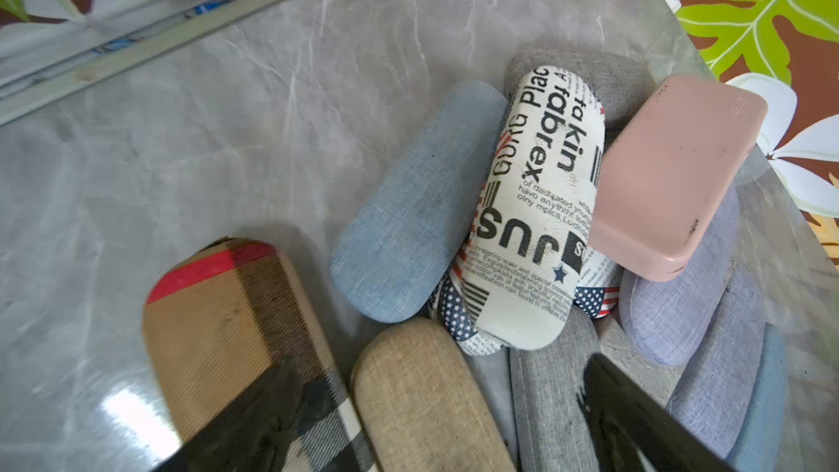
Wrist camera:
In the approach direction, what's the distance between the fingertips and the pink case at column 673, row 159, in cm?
Roughly 13.0cm.

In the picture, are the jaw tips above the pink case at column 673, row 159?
No.

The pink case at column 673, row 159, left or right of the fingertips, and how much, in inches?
Estimate: 6.0in right.

